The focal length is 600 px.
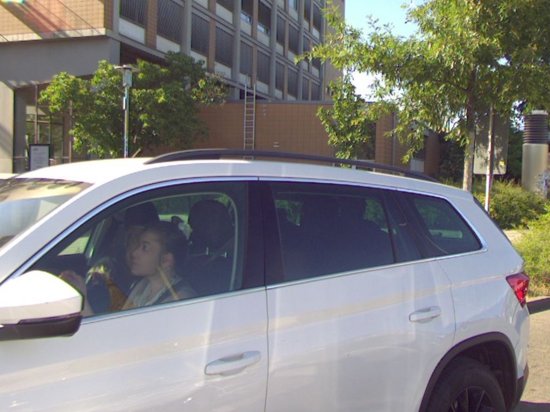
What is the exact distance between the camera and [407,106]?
866 cm

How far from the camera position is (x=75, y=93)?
2412 cm

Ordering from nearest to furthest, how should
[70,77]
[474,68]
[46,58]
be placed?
1. [474,68]
2. [70,77]
3. [46,58]

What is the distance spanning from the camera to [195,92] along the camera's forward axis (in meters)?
25.5

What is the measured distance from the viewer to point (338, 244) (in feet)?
10.4

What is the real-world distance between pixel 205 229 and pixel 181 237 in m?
0.10

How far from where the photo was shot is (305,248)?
10.6ft

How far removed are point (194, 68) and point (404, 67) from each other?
68.1 ft

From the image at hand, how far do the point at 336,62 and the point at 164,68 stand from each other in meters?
19.9

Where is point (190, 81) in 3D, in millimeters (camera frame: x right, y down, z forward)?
(-3827, -5479, 27335)

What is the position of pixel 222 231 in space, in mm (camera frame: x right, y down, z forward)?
(-204, 95, 2334)

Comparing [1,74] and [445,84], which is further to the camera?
[1,74]

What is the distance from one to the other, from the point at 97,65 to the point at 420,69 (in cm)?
2234

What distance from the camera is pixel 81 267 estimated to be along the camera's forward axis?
10.7 ft

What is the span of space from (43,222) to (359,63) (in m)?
6.88

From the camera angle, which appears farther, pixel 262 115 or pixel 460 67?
pixel 262 115

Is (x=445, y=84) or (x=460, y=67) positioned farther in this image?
(x=445, y=84)

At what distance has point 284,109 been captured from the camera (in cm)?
2878

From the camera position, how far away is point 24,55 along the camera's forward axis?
28.8m

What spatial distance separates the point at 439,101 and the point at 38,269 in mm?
6684

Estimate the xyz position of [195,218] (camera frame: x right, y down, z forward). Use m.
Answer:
(-0.31, 0.05, 2.36)

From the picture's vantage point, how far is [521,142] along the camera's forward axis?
26.2 meters

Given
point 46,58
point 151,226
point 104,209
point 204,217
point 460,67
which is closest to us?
point 104,209
